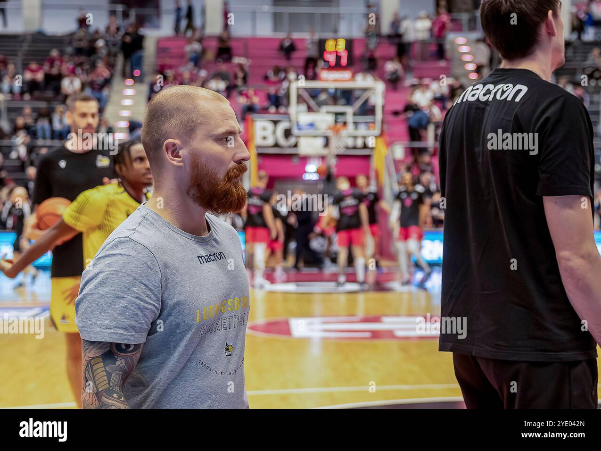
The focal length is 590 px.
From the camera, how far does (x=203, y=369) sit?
4.80ft

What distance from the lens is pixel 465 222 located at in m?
1.79

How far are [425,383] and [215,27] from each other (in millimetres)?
15191

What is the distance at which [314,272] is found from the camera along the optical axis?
12070 millimetres

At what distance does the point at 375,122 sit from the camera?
14198 mm

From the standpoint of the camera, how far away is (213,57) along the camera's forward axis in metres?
16.9

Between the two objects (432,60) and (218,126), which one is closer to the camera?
(218,126)

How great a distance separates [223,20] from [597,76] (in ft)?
34.0

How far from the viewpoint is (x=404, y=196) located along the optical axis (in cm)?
941

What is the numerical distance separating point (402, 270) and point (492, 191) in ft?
26.8

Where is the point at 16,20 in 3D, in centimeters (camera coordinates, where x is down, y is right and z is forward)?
(-651, -903, 1879)

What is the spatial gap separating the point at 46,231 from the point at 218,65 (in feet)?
47.1

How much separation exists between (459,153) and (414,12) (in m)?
18.6

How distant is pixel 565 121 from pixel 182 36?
17577 millimetres

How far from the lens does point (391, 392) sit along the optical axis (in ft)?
13.9

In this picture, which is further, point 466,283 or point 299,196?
point 299,196

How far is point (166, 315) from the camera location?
54.9 inches

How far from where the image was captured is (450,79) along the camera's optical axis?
16.0 meters

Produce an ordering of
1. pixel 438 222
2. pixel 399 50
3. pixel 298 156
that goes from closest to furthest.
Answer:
1. pixel 438 222
2. pixel 298 156
3. pixel 399 50

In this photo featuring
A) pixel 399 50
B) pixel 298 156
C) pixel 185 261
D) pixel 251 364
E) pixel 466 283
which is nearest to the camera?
pixel 185 261

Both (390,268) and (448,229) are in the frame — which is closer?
(448,229)

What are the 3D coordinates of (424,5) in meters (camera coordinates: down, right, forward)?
(-6.99, 3.94, 18.77)

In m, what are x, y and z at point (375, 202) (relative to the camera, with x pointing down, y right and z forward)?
(-0.39, 1.27, 10.04)
